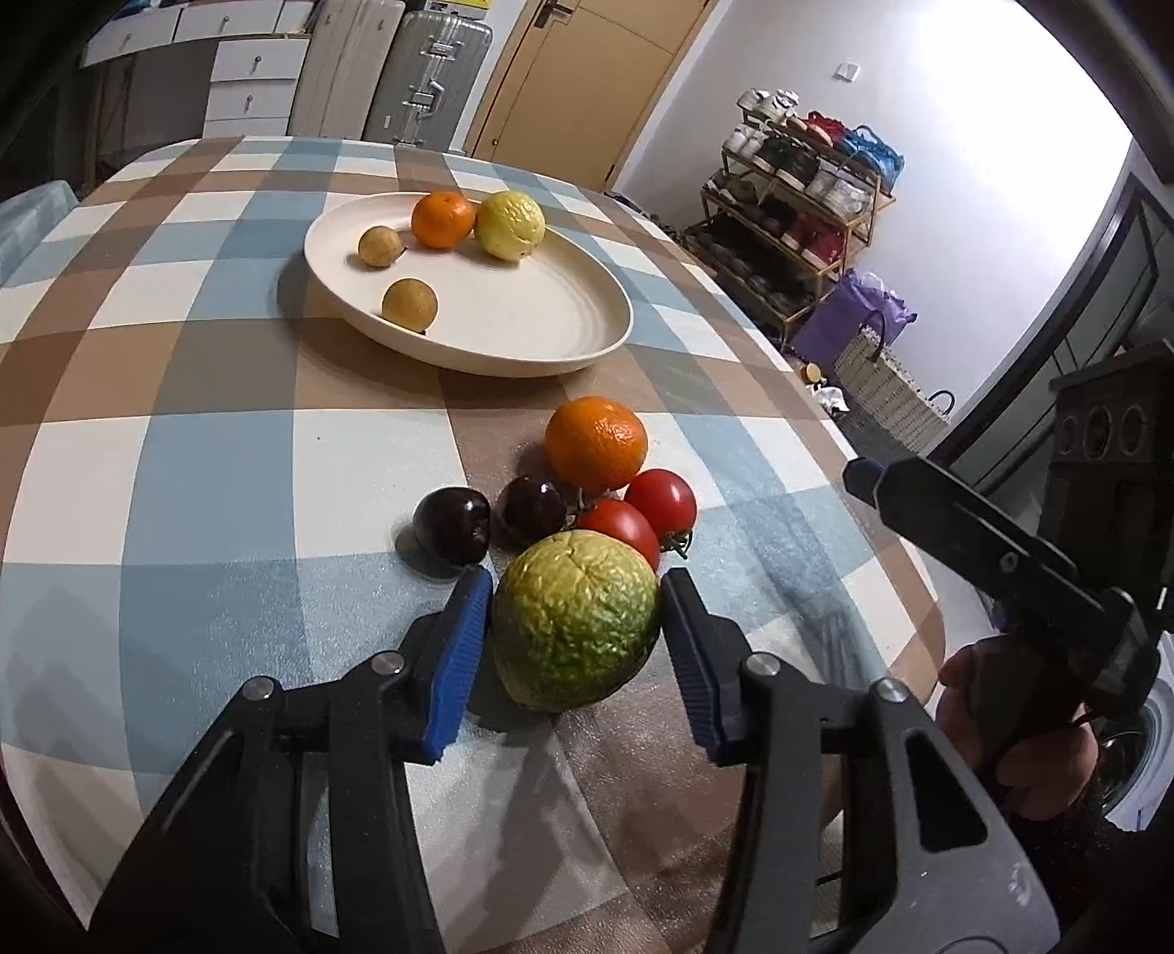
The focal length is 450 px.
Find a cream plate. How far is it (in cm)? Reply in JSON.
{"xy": [552, 312], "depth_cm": 27.4}
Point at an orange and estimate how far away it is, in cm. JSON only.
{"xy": [596, 445], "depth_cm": 16.9}
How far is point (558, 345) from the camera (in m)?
0.253
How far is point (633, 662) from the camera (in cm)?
10.8
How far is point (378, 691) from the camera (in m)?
0.067
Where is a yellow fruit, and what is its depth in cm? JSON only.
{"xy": [511, 223], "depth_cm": 26.5}
